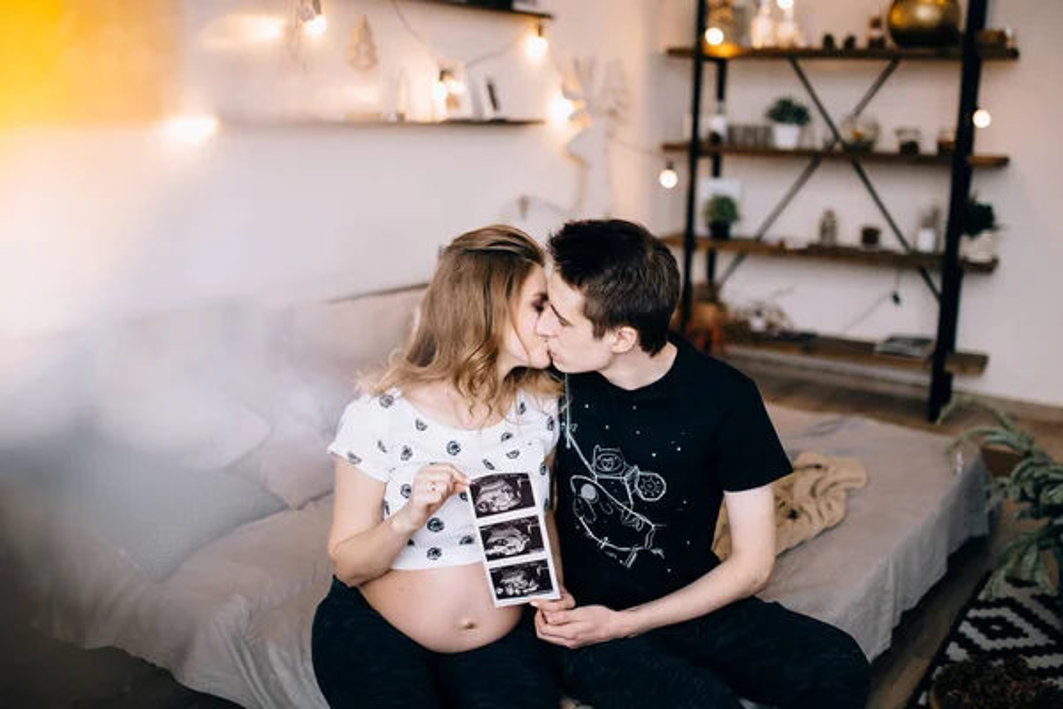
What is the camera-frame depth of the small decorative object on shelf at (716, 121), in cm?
466.8
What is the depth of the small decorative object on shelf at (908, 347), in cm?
436.7
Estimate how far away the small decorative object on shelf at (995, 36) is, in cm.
391.0
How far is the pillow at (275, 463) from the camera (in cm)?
239.6
